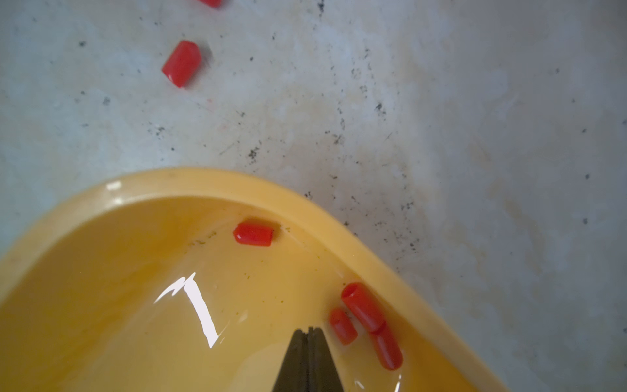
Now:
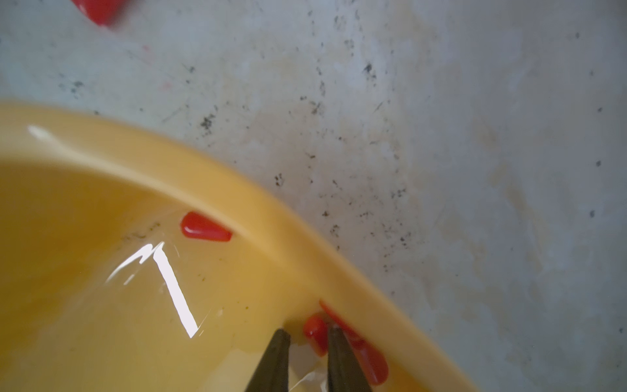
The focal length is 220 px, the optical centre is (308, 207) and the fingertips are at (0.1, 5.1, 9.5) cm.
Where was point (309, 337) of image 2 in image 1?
[336, 327]
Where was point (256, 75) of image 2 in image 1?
[290, 116]
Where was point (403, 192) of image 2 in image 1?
[411, 205]
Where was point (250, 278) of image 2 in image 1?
[284, 278]
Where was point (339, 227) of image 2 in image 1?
[357, 235]
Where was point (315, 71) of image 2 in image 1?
[336, 111]
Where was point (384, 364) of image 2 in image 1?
[398, 350]
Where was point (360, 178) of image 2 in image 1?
[374, 194]
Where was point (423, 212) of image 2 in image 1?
[429, 222]
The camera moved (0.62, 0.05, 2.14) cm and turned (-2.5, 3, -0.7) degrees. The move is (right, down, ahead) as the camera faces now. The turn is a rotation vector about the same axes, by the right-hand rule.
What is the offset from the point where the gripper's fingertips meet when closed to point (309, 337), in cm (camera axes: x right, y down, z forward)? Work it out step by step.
Same point in image 1: (336, 327)
Lens distortion: small
With the camera's turn undone = (336, 327) rotated by (2.5, -3, 0.7) degrees = (323, 315)
Parallax in y = 315 - 337 = -22 px
Pixels from centre = 315 - 207 = 108 px
Depth = (focal length · move down - pixels from centre · move ahead) / parallax = (220 · 0.05 - 108 · 2.14) / (-22) = (11 - 231.12) / (-22) = -220.12 / (-22) = 10.0 cm
Right of the camera ≈ 0.0 cm
Down from the camera ≈ 5.5 cm
From the fingertips = (right, down, depth) - fingertips = (0.0, 5.5, 10.0) - (0.1, 5.1, 9.5) = (-0.1, 0.4, 0.5) cm
Between the fingers? yes
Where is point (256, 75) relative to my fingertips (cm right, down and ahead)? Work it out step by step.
Same point in image 1: (290, 116)
Lens distortion: small
With the camera's turn undone = (290, 116) rotated by (2.5, -3, 0.7) degrees = (279, 104)
Parallax in y = 104 - 75 = 29 px
Pixels from centre = 104 - 207 = -103 px
Depth = (focal length · move down - pixels from centre · move ahead) / parallax = (220 · 0.05 - (-103) · 2.14) / 29 = (11 - (-220.42)) / 29 = 231.42 / 29 = 8.0 cm
Right of the camera ≈ -1.9 cm
Down from the camera ≈ -4.5 cm
From the fingertips = (right, down, depth) - fingertips = (-1.9, -4.5, 8.0) - (0.1, 5.1, 9.5) = (-2.0, -9.6, -1.5) cm
Between the fingers? no
